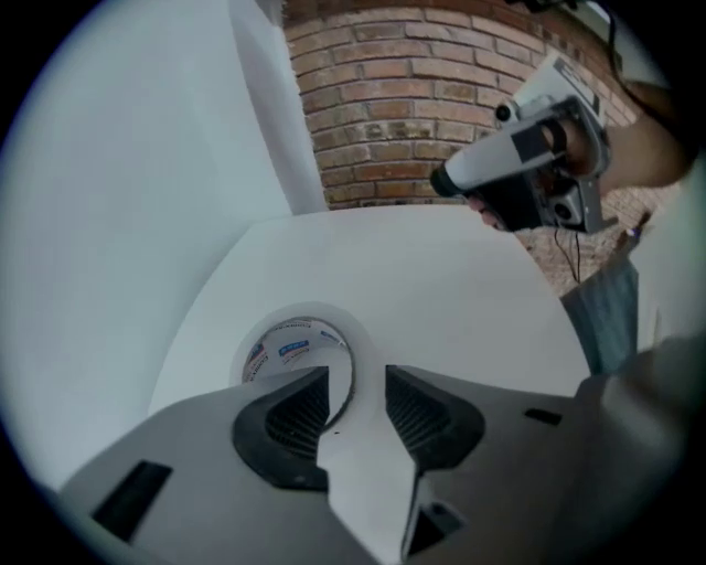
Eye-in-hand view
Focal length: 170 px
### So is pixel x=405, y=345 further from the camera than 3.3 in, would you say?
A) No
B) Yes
B

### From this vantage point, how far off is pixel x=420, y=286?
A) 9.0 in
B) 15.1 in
A

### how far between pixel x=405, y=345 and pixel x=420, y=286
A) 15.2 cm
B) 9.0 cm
B

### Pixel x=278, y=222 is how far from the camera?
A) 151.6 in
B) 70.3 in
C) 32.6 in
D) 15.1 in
D

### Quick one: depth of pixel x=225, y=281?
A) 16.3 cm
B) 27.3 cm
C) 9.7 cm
B

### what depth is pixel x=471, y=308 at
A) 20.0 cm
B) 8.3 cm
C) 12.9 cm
A

